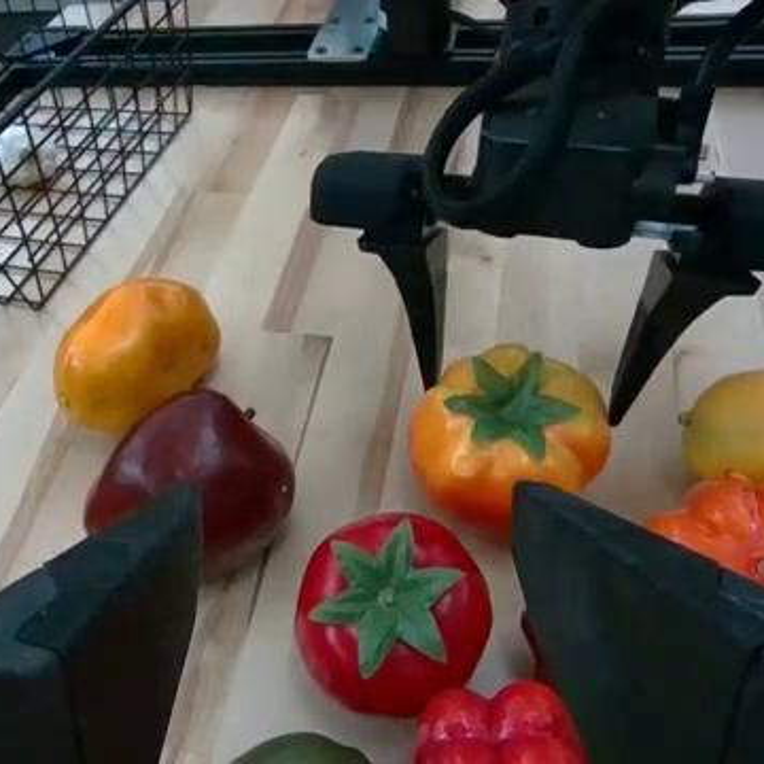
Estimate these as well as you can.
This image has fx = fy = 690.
Should an alarm that triggers when the orange fruit at (134, 346) is left of the gripper in the camera view stay silent?
No.
If the lens is focused on the red tomato at (393, 612), should I tell the photographer to turn the focus nearer or farther to sharpen the orange fruit at (134, 346)?
Farther.
If the image were mirrored left-to-right, which side would the orange fruit at (134, 346) be on relative to the red tomato at (393, 612), right or left?
Right.
